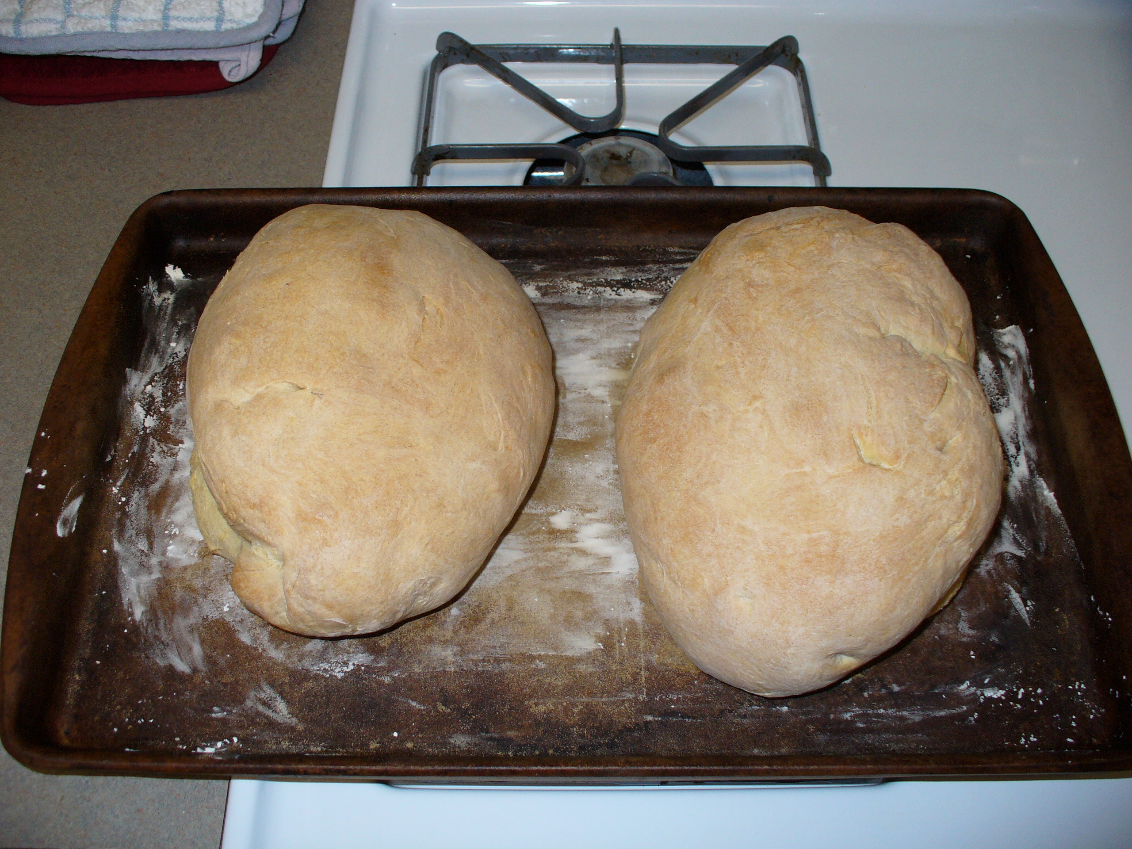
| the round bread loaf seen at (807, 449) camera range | 300 millimeters. |
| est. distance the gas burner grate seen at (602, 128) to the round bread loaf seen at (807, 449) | 239 millimeters. |
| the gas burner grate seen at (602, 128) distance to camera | 448 millimeters. |
